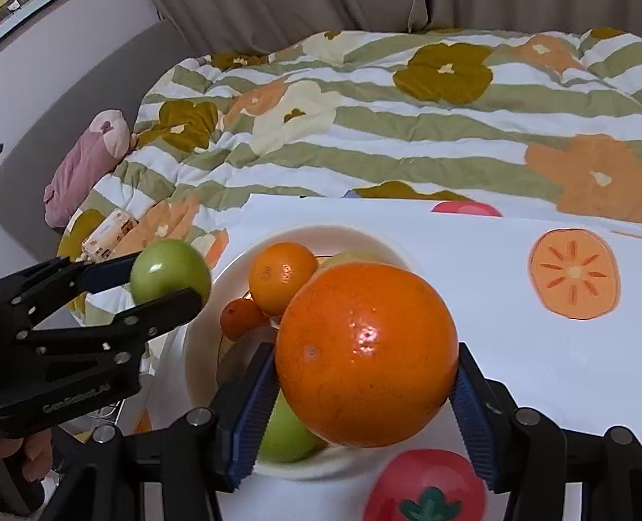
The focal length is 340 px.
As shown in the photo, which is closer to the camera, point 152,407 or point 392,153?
point 152,407

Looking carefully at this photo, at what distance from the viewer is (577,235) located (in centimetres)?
22.5

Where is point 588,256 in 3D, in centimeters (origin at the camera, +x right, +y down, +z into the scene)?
(21.4, -0.4, 21.2)

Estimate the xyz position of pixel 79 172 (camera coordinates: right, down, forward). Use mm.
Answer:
(-734, -259, 806)

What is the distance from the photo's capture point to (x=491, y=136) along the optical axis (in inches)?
22.00

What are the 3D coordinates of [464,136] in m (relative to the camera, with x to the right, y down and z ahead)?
(0.274, -0.244, 0.587)

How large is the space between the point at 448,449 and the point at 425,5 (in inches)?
45.38

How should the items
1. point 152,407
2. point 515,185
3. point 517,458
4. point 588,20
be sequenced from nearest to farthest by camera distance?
point 517,458 → point 152,407 → point 515,185 → point 588,20

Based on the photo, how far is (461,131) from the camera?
595 mm

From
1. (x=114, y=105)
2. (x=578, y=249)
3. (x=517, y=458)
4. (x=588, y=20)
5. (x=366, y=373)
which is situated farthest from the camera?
(x=114, y=105)

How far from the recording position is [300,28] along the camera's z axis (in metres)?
1.110

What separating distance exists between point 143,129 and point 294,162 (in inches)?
26.33

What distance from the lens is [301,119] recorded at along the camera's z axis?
77.9cm

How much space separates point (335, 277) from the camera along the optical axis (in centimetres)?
10.6

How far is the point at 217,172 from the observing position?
821 millimetres

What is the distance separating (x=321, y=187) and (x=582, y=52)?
2.944 ft

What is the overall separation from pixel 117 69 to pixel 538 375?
4.841ft

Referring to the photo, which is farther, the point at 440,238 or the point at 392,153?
the point at 392,153

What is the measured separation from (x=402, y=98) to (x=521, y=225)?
1.935ft

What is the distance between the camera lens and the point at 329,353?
3.54 inches

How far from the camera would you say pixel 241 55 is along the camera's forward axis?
1249 mm

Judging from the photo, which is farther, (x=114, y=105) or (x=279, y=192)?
(x=114, y=105)

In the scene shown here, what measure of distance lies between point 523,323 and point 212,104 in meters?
1.071
